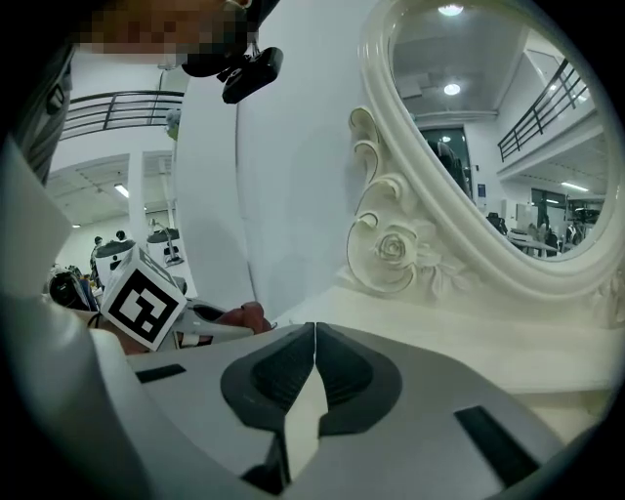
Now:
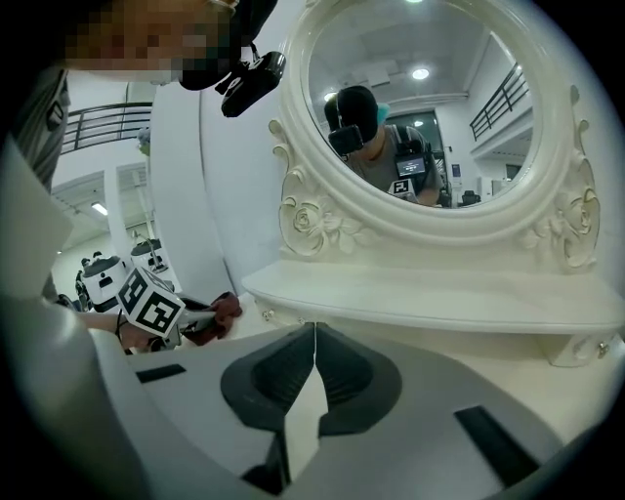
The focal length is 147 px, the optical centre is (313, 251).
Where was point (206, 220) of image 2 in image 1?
[235, 220]
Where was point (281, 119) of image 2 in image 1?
[374, 112]
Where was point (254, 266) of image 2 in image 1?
[289, 281]
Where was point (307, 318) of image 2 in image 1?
hidden
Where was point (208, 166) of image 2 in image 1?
[243, 160]
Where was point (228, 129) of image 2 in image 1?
[274, 122]
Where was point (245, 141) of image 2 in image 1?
[299, 133]
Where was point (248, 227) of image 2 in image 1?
[289, 236]
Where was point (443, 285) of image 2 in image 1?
[529, 340]
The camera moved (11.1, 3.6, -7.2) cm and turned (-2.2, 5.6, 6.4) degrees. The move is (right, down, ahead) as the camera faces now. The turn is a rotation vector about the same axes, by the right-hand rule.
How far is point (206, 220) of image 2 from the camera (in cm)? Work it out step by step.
Same point in image 1: (235, 220)
Lens distortion: too large to triangulate
Depth by eye ≈ 60.9 cm
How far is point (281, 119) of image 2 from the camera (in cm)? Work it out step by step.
Same point in image 1: (374, 112)
Lens distortion: too large to triangulate
Depth by eye ≈ 23.2 cm
